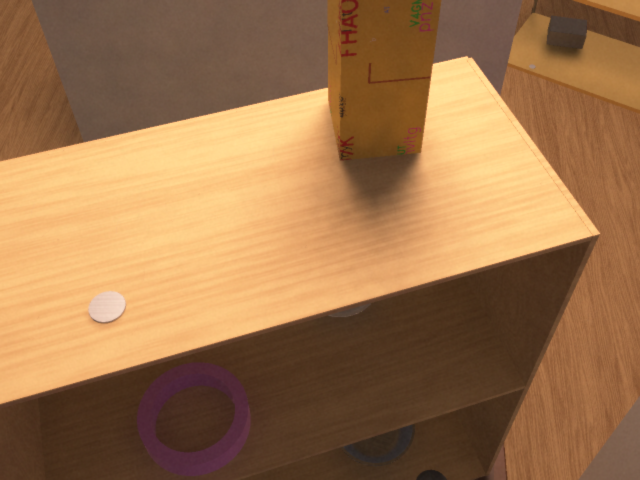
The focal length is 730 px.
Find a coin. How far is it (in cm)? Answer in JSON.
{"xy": [107, 307], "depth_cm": 47.8}
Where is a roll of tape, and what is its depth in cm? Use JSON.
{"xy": [181, 382], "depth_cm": 68.3}
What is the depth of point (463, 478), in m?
0.867
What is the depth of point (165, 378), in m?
0.674
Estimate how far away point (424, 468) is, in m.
0.876
